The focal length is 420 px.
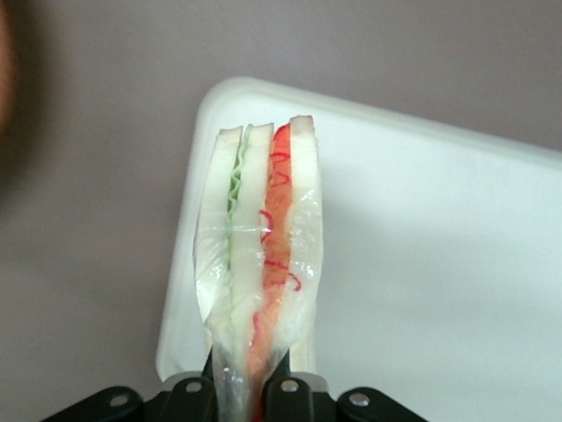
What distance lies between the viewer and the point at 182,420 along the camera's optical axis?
100 millimetres

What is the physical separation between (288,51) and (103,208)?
18.8 cm

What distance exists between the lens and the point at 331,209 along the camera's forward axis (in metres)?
0.325

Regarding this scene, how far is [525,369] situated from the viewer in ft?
1.136

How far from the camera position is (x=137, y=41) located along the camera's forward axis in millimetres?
307

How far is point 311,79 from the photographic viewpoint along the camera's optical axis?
1.012 feet

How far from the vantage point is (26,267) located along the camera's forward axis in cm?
34.6

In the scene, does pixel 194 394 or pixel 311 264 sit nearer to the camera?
pixel 194 394

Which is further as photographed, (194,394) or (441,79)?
(441,79)

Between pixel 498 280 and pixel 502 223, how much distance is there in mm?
46

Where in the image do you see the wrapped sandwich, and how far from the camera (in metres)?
(260, 247), 0.150 metres

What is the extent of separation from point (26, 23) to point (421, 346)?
0.392 m

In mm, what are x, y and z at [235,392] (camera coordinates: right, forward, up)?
(-14, 124, -54)

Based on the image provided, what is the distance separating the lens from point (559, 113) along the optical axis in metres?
0.306

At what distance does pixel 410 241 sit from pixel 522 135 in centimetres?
11.4

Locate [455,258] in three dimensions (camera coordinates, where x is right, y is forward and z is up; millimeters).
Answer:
(139, 329, -38)

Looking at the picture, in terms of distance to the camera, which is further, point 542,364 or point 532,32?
point 542,364

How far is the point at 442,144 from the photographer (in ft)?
1.025
